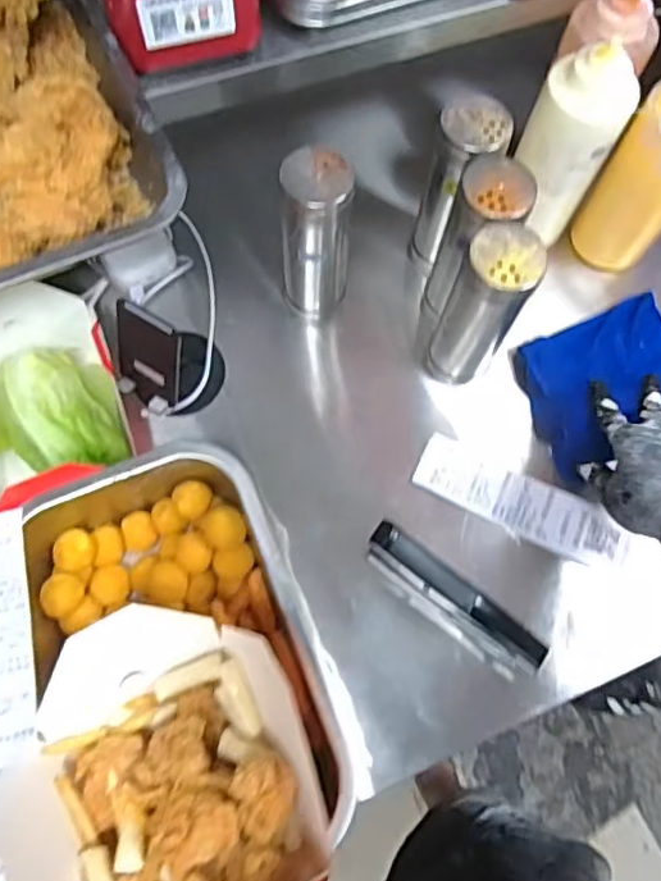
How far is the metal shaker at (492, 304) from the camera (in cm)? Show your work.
Opposite edges: (523, 223), (452, 384)
True span ≈ 15.9 cm
Span in pixels = √((523 - 452)² + (384 - 223)²) = 176 px
Focal length ≈ 720 px
Depth = focal length · true span / span in pixels = 720 · 15.9 / 176 = 65.0 cm
